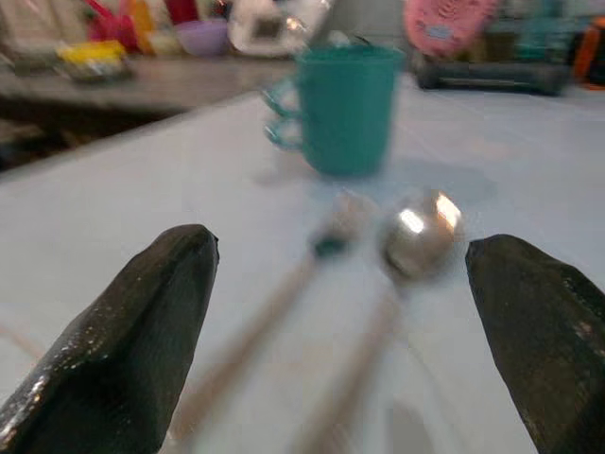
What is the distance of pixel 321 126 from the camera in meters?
0.278

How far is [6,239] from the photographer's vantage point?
0.252m

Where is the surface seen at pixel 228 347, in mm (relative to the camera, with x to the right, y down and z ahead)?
(-33, 55, 166)

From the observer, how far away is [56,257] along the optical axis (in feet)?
0.758

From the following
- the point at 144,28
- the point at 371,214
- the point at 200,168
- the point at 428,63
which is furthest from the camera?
the point at 144,28

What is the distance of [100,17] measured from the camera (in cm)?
119.0

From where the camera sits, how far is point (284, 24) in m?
0.877

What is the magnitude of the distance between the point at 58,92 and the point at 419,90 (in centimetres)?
69.6

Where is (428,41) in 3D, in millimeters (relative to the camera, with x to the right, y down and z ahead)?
(201, -290, 619)

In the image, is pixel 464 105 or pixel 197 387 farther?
pixel 464 105

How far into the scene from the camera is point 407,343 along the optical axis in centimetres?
16.3

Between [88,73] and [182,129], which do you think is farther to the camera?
[88,73]

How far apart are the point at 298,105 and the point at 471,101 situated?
12.83 inches

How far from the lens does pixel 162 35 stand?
1.055 metres

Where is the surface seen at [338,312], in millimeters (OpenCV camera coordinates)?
(16, 43, 181)

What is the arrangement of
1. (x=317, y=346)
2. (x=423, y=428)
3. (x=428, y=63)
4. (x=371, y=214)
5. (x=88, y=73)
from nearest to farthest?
(x=423, y=428)
(x=317, y=346)
(x=371, y=214)
(x=428, y=63)
(x=88, y=73)

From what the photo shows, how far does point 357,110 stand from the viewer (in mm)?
269

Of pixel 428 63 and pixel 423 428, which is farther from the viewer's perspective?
pixel 428 63

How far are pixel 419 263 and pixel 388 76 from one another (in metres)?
0.139

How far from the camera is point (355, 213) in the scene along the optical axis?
24.4cm

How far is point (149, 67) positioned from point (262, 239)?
877mm

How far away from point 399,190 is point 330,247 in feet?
0.298

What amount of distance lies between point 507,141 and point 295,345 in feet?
1.028
